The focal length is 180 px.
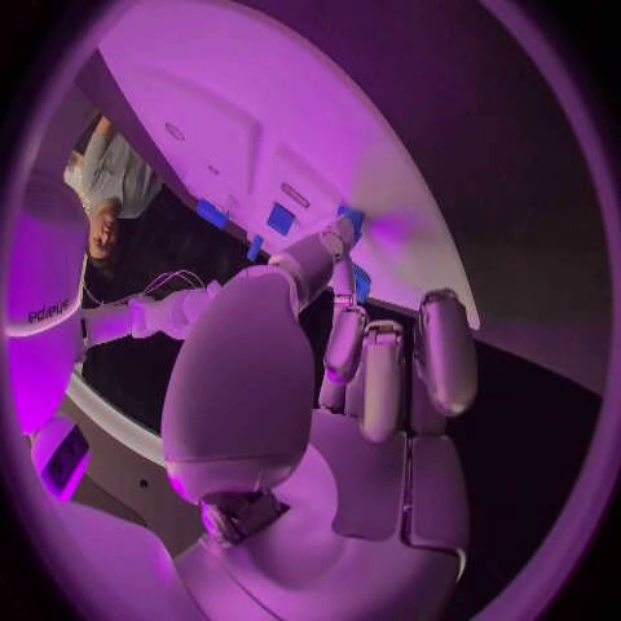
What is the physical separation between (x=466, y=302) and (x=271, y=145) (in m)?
0.179

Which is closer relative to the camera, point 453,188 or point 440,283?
point 453,188

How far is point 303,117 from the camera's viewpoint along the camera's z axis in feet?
0.208

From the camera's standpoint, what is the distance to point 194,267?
2.351 feet

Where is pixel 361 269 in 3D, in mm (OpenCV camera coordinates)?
(57, -41, 195)

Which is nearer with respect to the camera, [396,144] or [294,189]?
[396,144]

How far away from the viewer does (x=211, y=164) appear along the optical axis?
0.432 feet

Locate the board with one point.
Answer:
(234, 118)

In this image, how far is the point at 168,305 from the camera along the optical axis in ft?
1.328

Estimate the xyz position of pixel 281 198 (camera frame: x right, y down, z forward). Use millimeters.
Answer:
(-26, -77, 134)

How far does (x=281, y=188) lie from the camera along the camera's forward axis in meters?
0.119

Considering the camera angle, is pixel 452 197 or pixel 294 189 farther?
pixel 294 189

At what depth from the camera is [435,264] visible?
108mm

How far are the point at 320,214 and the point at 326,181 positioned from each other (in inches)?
1.09

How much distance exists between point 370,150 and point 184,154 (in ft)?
0.662

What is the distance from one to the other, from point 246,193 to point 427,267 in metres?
0.182

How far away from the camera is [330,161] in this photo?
0.082m

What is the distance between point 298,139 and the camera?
7.8 cm
